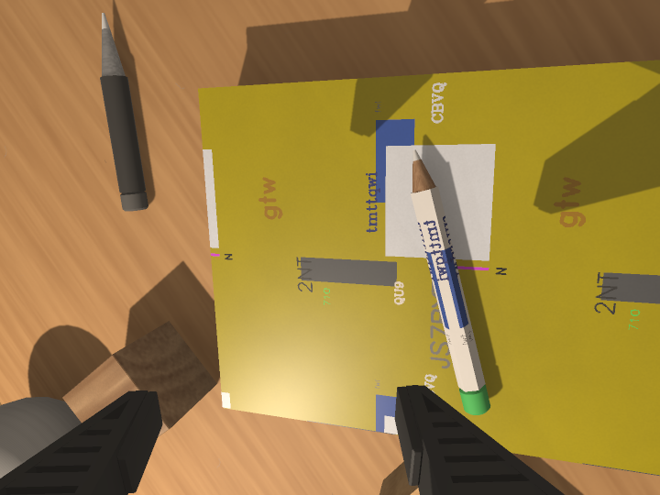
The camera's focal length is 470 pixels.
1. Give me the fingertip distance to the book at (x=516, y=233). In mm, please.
approximately 97 millimetres
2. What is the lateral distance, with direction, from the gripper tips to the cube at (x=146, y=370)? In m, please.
left by 0.067 metres
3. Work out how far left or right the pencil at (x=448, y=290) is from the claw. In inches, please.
right by 2.2 inches
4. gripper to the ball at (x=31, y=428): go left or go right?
left
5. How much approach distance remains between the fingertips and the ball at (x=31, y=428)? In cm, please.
approximately 8.2 centimetres
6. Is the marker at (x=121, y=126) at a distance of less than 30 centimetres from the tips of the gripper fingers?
yes
